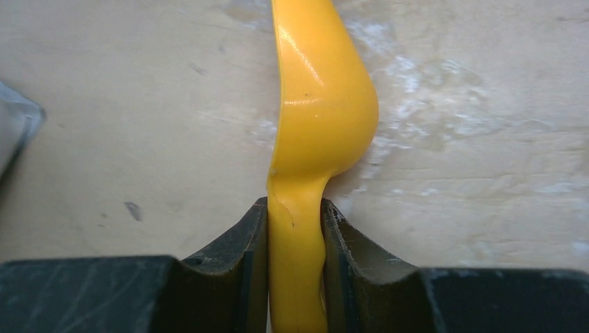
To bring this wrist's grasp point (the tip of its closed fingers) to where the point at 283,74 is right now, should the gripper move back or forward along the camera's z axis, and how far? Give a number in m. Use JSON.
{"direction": "back", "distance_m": 0.031}

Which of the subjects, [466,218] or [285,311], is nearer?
[285,311]

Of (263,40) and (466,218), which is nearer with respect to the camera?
(466,218)

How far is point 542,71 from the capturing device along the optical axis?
5.60 inches

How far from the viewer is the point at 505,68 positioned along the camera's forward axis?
0.14 metres

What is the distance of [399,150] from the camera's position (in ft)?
0.48

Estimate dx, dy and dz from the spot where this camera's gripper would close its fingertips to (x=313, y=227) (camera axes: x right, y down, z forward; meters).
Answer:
(0.007, -0.004, -0.030)

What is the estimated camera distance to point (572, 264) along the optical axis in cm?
12.6

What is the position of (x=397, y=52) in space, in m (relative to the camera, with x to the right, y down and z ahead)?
(0.051, -0.062, 0.156)

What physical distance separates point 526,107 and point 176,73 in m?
0.19

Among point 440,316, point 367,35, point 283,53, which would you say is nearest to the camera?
point 440,316

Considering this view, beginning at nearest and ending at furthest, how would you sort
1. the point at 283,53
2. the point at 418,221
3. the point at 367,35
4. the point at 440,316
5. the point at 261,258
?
the point at 440,316
the point at 261,258
the point at 283,53
the point at 418,221
the point at 367,35

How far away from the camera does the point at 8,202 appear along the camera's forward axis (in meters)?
0.18

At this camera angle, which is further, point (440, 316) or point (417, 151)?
point (417, 151)

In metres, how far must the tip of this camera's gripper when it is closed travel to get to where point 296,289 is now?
0.04

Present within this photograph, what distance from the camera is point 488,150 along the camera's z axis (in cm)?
14.0

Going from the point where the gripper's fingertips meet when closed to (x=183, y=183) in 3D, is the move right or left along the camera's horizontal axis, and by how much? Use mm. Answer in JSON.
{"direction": "left", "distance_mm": 61}

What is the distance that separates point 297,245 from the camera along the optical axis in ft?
0.38

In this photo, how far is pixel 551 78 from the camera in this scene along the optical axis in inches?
5.55

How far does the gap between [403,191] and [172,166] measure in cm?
12.3

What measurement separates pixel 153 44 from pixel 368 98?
141 millimetres

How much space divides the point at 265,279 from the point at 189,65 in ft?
0.44

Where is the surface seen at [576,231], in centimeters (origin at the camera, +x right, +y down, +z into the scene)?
(11.9, 2.6, 12.8)

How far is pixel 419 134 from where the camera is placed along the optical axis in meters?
0.15

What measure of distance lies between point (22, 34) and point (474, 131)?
289 mm

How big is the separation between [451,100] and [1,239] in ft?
0.87

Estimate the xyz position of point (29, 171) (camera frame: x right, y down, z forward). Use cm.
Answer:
(-16.6, 0.0, 18.3)
